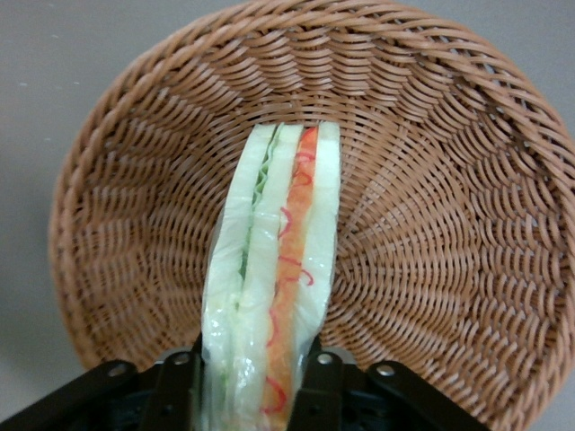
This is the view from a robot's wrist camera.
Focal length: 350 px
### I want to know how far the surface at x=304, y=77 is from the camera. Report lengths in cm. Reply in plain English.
From where the picture was taken, the surface at x=304, y=77 is about 19.4 cm away.

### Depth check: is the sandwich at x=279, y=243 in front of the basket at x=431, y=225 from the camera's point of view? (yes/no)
yes

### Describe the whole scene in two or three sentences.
A round, brown woven basket sits on a plain grey surface. In front of it, a black two-fingered gripper at the bottom of the view holds a sandwich in clear wrapping. The sandwich has white bread with green and orange-red layers of filling.

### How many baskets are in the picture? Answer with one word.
One

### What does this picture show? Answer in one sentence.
A black gripper holds a wrapped sandwich over a round brown wicker basket.

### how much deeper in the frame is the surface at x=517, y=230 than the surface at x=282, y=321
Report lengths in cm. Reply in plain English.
The depth of the surface at x=517, y=230 exceeds that of the surface at x=282, y=321 by 6.0 cm.

